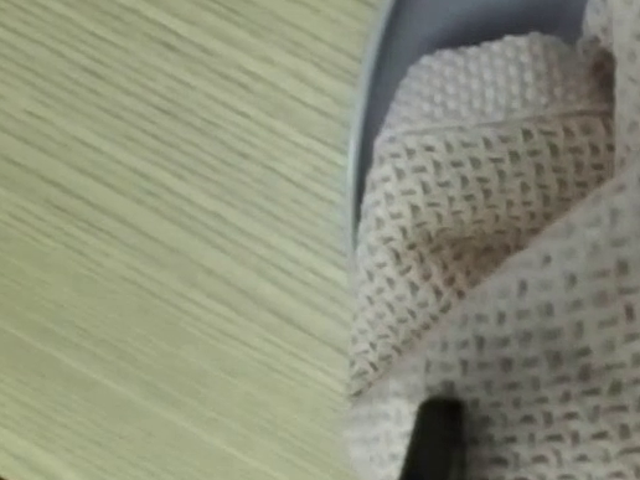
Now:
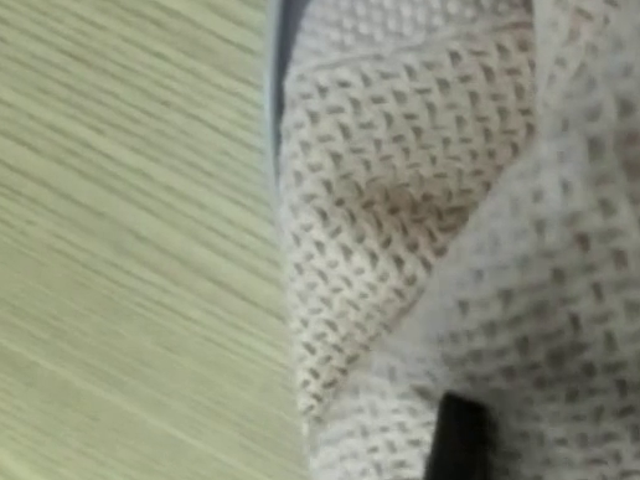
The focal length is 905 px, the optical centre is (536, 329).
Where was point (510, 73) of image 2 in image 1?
[572, 151]
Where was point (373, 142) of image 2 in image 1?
[448, 198]
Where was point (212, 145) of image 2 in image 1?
[285, 194]
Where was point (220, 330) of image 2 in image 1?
[277, 357]
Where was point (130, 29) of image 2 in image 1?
[218, 89]
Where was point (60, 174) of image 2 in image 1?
[138, 212]
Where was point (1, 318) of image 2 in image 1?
[69, 339]
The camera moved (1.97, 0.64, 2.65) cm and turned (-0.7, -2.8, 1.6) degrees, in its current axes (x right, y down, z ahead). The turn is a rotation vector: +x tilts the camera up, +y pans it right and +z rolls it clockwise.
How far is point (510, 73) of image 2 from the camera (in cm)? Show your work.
Same point in image 1: (572, 151)
Lens distortion: small
Corrected for the turn = (572, 151) rotated by (0.7, 2.8, -1.6) degrees = (611, 137)
Parallax in x = 611 - 510 = 101 px
Pixels from centre = 611 - 536 = 75 px
Depth = (focal length * move right - pixels from centre * move ahead) / parallax = (905 * 1.97 - 75 * 2.65) / 101 = (1782.85 - 198.75) / 101 = 1584.1 / 101 = 15.7 cm
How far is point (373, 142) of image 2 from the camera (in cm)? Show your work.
Same point in image 1: (448, 198)
Lens distortion: small
Corrected for the turn = (448, 198) rotated by (0.7, 2.8, -1.6) degrees = (489, 189)
Parallax in x = 489 - 373 = 116 px
Pixels from centre = 489 - 536 = -47 px
Depth = (focal length * move right - pixels from centre * move ahead) / parallax = (905 * 1.97 - (-47) * 2.65) / 116 = (1782.85 - (-124.55)) / 116 = 1907.4 / 116 = 16.4 cm
